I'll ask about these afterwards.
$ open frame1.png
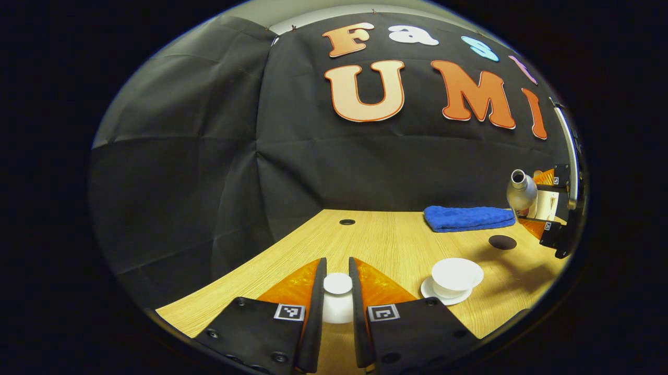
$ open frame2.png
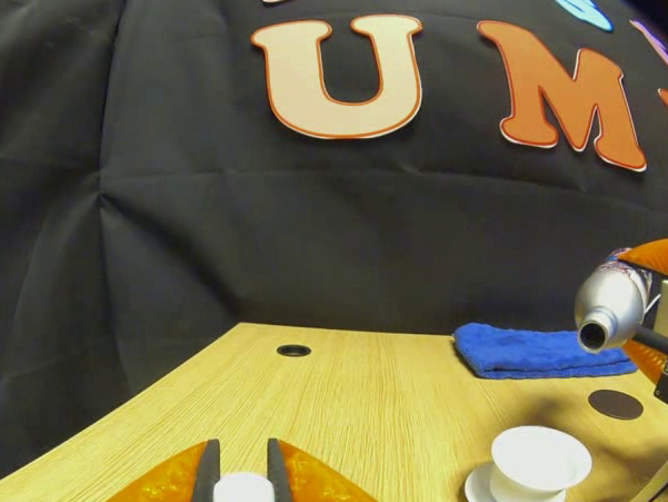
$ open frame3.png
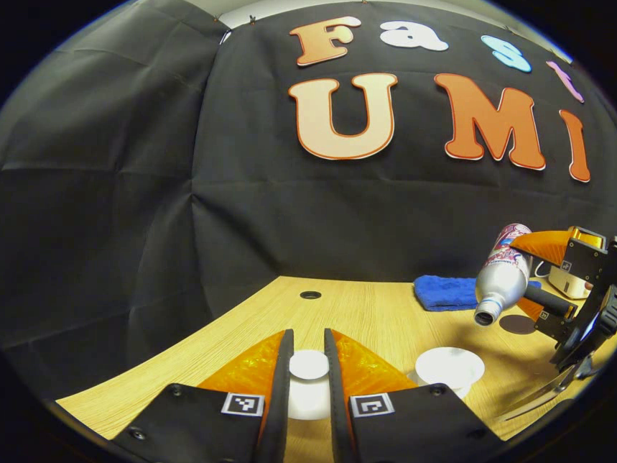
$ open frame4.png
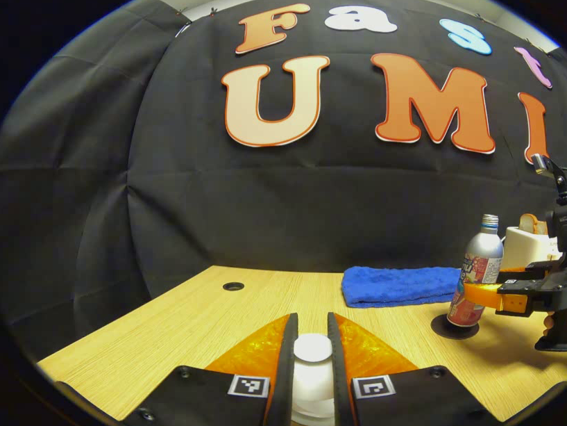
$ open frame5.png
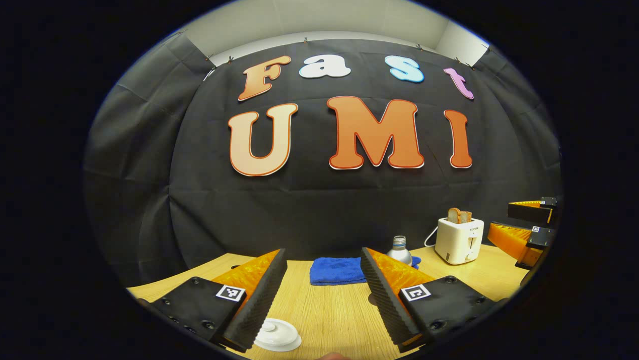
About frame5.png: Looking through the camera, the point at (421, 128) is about 51.0cm away.
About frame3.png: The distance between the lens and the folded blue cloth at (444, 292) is 48.7cm.
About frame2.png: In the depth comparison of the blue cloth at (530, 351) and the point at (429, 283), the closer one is the blue cloth at (530, 351).
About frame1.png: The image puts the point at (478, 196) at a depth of 49.0cm.
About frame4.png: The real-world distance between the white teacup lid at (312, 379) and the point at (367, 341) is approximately 4.0cm.
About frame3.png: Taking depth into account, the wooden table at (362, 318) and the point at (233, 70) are 96.4cm apart.
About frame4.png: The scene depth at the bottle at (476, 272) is 22.1cm.
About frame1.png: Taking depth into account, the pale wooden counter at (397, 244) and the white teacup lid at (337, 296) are 36.4cm apart.
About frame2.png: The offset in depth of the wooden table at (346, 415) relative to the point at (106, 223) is -23.3cm.
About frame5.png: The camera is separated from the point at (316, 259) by 54.2cm.
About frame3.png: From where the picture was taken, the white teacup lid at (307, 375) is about 8.8cm away.
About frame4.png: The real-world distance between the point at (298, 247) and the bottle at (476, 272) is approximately 45.8cm.
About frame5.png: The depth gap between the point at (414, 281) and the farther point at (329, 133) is 49.9cm.
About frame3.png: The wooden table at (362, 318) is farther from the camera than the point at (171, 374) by 24.6cm.
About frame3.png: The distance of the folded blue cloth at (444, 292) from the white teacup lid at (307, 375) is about 53.4cm.
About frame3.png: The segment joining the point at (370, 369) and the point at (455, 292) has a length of 51.6cm.
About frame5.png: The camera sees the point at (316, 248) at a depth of 57.7cm.
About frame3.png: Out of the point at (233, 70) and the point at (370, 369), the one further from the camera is the point at (233, 70).
